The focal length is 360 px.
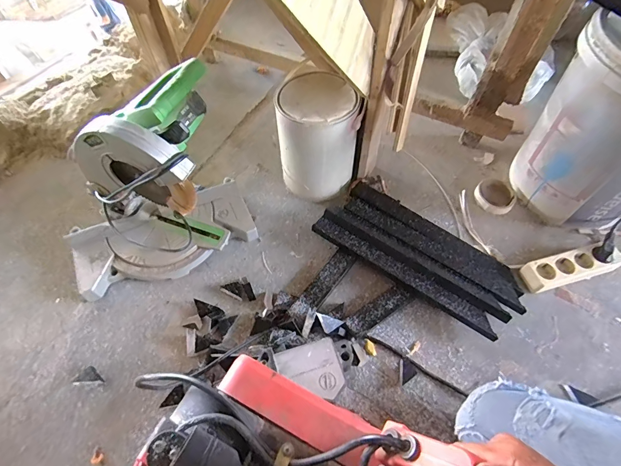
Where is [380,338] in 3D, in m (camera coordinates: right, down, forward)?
(0.135, 0.201, 0.682)

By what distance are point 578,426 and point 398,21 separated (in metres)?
0.631

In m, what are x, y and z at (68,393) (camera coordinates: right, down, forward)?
(-0.425, 0.281, 0.626)

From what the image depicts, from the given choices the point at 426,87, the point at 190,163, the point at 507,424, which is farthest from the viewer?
the point at 426,87

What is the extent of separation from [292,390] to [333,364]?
0.197m

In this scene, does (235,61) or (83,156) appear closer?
(83,156)

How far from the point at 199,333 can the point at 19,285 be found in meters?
0.392

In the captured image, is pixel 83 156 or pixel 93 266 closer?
pixel 83 156

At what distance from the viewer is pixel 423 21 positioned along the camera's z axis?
53.7 centimetres

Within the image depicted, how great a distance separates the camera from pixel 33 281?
0.733 meters

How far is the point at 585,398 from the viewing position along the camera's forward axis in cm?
60.5

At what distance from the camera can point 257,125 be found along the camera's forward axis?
3.292 ft

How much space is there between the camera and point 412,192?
2.863 feet

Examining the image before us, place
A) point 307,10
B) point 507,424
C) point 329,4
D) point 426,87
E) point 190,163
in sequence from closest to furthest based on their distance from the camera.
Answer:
point 307,10 → point 329,4 → point 507,424 → point 190,163 → point 426,87

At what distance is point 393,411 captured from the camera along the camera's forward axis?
612mm

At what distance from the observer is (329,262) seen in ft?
2.443

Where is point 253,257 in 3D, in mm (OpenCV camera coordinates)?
(-125, 53, 779)

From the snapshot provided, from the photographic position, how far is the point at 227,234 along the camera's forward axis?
76.5cm

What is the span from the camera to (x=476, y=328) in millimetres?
662

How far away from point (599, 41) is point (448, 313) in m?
0.516

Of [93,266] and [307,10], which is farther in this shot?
[93,266]

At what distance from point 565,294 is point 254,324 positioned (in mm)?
622

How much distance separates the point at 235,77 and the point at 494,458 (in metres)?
1.112
